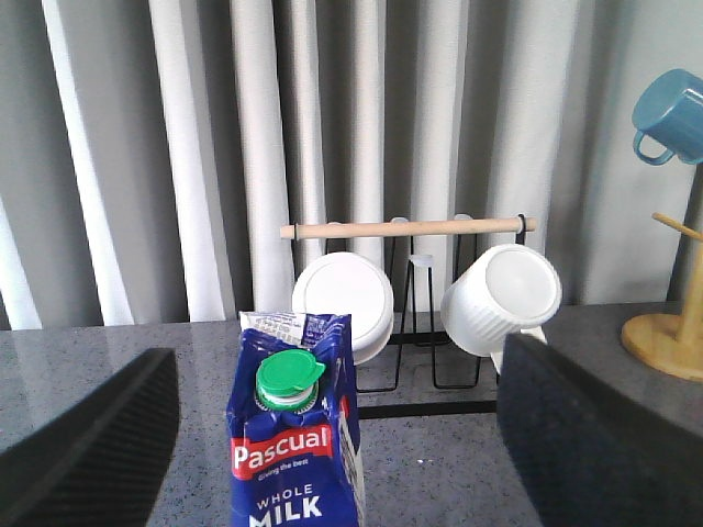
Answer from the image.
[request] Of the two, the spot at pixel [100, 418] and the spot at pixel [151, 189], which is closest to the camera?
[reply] the spot at pixel [100, 418]
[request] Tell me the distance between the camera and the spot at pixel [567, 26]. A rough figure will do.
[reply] about 58 cm
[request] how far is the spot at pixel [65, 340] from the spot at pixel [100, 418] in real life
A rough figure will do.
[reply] about 67 cm
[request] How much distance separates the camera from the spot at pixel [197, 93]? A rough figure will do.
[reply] about 59 cm
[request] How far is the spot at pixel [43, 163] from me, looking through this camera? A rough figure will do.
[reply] about 63 cm
